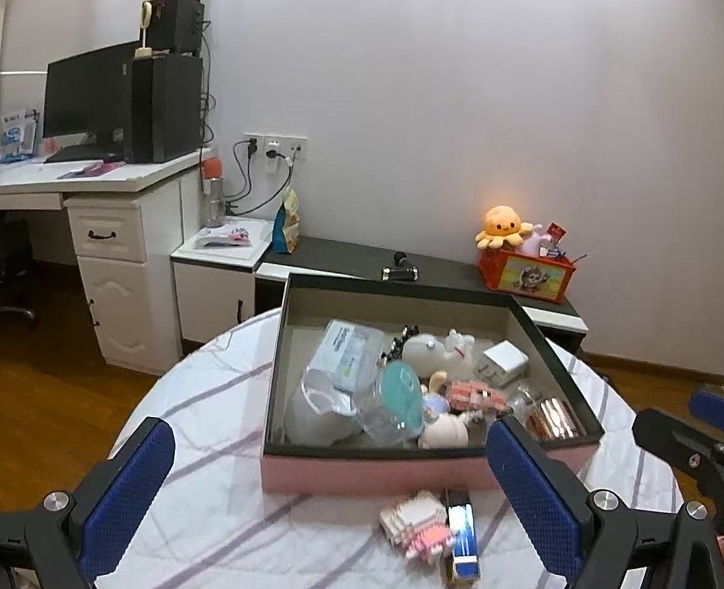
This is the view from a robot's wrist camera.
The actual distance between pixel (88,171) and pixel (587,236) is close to 190.6 cm.
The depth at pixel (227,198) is 140.6 cm.
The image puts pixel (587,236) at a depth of 140.3 cm.
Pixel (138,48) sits 86.8 cm from the camera.
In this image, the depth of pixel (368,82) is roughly 119.6 cm.
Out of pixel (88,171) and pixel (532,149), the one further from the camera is pixel (532,149).
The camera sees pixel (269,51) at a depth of 114.1 cm.
